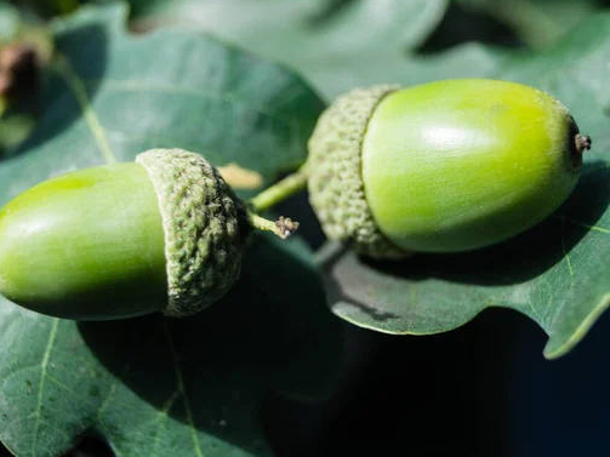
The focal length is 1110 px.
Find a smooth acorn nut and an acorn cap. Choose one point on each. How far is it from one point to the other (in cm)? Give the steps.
Smooth acorn nut: pixel (440, 166), depth ≈ 11.6 cm
Acorn cap: pixel (347, 173), depth ≈ 12.4 cm
Difference across the image ≈ 0.9 cm
Depth difference = 12.4 − 11.6 = 0.8 cm
Distance = √(difference across the image² + depth difference²) = √(0.9² + 0.8²) = 1.2 cm
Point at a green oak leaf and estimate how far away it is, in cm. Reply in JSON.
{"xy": [152, 106], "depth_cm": 13.7}
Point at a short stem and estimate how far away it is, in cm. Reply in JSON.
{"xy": [280, 190], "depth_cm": 13.0}
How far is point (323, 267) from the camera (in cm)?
13.6
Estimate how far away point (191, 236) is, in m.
0.11
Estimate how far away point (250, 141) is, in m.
0.13
